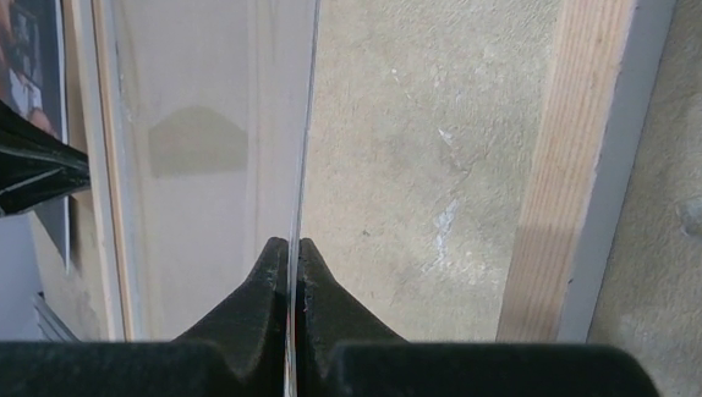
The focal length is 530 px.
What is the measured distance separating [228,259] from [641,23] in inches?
8.73

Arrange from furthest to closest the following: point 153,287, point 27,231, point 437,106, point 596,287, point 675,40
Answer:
point 27,231 → point 153,287 → point 437,106 → point 596,287 → point 675,40

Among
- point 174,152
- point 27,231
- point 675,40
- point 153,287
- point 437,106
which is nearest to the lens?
point 675,40

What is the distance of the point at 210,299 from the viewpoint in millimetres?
310

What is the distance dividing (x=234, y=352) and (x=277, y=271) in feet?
0.133

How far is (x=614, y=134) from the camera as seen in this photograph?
0.404 feet

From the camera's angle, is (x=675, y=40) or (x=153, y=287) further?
(x=153, y=287)

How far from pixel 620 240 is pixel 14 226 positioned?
2.571 feet

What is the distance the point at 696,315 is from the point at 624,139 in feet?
0.142

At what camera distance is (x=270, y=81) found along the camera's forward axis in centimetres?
22.3

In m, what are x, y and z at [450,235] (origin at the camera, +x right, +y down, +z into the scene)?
(0.031, 0.012, 0.172)

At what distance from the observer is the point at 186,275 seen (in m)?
0.328

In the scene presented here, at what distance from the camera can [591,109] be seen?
0.122 metres

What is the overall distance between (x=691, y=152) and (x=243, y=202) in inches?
7.35

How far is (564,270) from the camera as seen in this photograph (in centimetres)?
13.5

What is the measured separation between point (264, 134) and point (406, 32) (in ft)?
0.297

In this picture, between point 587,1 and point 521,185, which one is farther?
point 521,185

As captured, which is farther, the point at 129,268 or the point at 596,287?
the point at 129,268

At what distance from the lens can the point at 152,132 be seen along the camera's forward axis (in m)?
0.323

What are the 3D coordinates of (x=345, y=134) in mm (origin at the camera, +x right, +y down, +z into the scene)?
(-3, -23, 197)

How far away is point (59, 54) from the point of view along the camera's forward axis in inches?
16.32

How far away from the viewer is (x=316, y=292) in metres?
0.100

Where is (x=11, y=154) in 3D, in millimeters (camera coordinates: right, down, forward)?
(-230, -30, 336)
